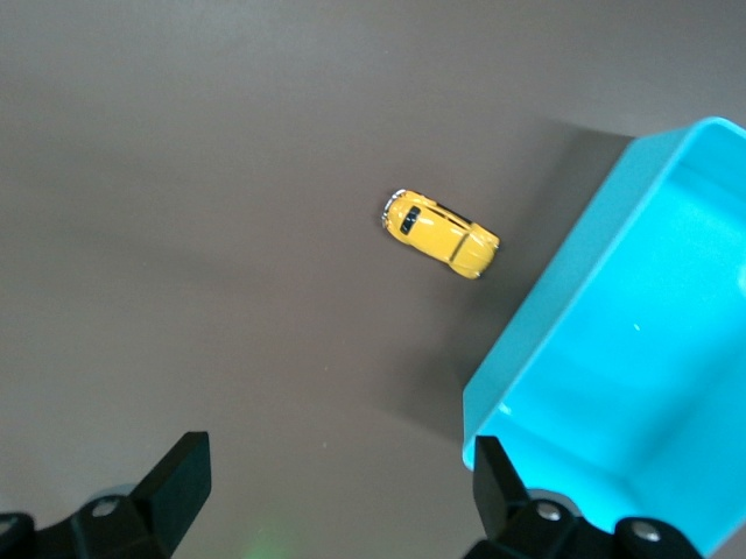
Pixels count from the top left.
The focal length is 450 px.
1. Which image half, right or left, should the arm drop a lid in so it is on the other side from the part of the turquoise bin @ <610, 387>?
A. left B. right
A
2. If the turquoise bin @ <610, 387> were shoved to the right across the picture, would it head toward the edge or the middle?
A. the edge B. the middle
A
